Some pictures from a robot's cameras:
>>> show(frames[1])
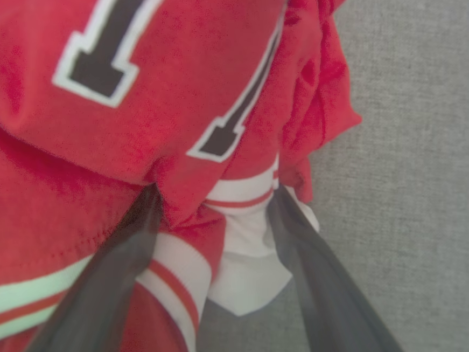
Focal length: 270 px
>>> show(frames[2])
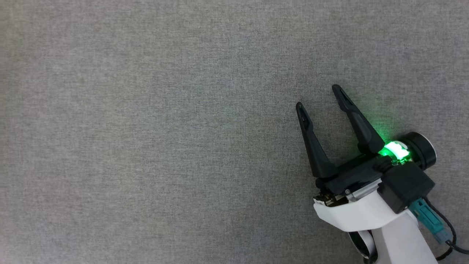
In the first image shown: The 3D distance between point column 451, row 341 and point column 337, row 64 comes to 12.0 cm.
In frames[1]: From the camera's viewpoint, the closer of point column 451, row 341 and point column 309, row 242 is point column 309, row 242.
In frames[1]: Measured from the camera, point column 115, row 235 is 7.5 cm away.
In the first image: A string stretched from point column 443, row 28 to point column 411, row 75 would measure 2.7 cm.
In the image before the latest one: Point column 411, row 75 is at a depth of 11.1 cm.
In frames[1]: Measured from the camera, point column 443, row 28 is 11.2 cm away.
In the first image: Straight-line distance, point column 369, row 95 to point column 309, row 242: 7.2 cm.
